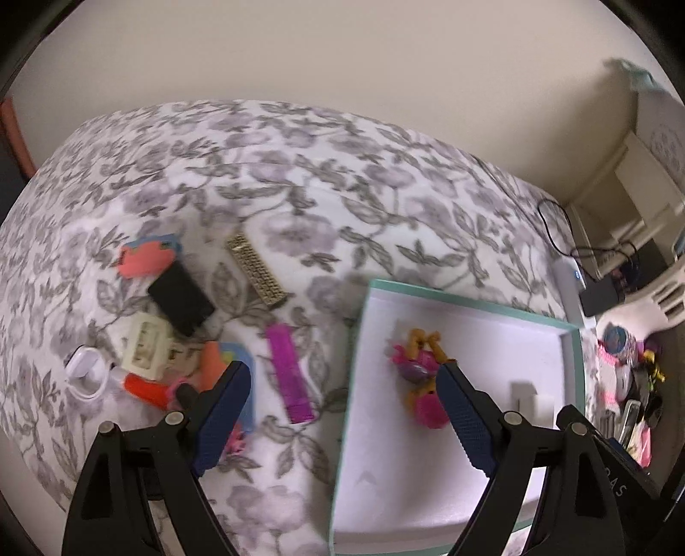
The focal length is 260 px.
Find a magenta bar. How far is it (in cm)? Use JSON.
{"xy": [291, 377], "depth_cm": 19.5}
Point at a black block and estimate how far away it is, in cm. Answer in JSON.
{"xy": [180, 297], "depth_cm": 18.7}
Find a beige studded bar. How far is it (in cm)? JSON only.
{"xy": [257, 267], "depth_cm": 22.3}
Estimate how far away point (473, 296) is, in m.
0.264
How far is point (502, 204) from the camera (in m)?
0.348
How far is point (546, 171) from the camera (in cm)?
39.9
